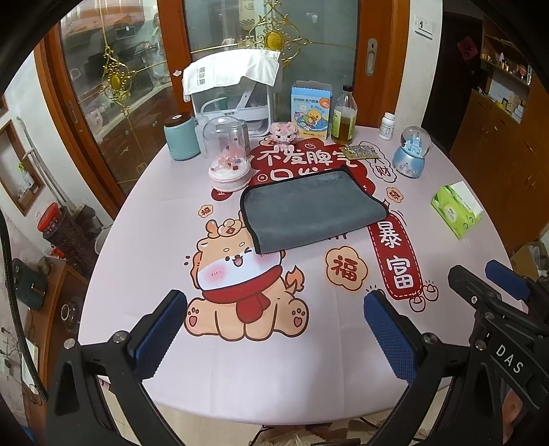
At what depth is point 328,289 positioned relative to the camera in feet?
1.13

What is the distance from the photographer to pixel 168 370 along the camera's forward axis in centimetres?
26.2

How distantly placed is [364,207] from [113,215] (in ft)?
4.93

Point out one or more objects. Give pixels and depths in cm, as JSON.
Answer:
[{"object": "blue box", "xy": [311, 110], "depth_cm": 57.2}, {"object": "white covered appliance", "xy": [233, 93], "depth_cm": 53.0}, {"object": "pill bottle", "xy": [388, 126], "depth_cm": 61.3}, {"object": "grey towel", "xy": [311, 209], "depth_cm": 44.2}, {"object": "teal canister", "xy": [180, 137], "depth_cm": 53.8}, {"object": "snow globe", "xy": [412, 153], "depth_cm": 47.5}]

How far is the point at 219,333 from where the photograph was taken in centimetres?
30.6

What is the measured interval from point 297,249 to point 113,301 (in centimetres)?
40.2

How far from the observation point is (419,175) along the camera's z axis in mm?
516

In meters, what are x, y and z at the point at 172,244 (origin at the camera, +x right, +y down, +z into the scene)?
(-0.214, 0.026, 0.412)

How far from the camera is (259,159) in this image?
581 millimetres

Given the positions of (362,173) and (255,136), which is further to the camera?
(255,136)

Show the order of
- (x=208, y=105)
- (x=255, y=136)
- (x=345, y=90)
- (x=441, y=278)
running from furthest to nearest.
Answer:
1. (x=255, y=136)
2. (x=208, y=105)
3. (x=345, y=90)
4. (x=441, y=278)

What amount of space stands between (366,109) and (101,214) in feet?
5.64

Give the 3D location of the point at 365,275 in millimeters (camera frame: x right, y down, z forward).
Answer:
(170, 78, 356)

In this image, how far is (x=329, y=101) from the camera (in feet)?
1.74

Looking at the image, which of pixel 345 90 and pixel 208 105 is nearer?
pixel 345 90

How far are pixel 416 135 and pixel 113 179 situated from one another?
148.1 centimetres

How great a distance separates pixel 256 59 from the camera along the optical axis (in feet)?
1.47

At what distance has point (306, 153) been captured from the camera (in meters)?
0.59
